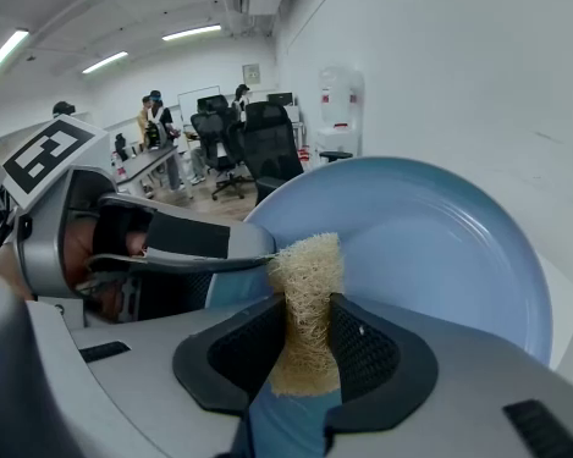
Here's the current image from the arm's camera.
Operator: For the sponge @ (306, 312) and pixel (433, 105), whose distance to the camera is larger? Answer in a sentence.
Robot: From the camera's viewpoint, the farther of the sponge @ (306, 312) and pixel (433, 105) is pixel (433, 105).
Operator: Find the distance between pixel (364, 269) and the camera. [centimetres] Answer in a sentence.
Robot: Measured from the camera, pixel (364, 269) is 14.2cm away.
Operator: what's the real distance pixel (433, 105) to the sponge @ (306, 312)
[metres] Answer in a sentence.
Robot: The direct distance between pixel (433, 105) and the sponge @ (306, 312) works out to 0.959m.
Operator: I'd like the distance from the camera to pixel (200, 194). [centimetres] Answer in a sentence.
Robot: Along the camera's viewing axis, pixel (200, 194) is 263.1cm out.
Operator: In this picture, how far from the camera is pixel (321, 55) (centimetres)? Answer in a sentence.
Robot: Along the camera's viewing axis, pixel (321, 55) is 139.3cm out.
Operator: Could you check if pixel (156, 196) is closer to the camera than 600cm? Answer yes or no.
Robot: yes
